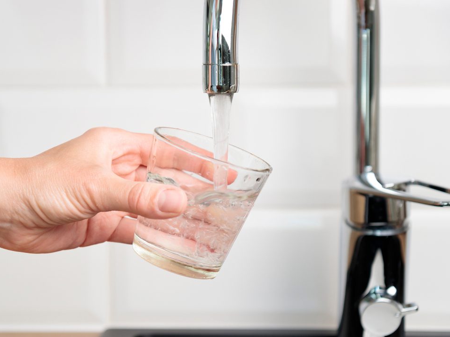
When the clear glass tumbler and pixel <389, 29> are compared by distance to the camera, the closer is the clear glass tumbler.
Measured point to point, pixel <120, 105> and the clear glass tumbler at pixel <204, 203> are 25 cm apart.
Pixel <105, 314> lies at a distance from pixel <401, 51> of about 37 cm.
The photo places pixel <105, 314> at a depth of 81 cm.
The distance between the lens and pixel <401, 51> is 76 cm.
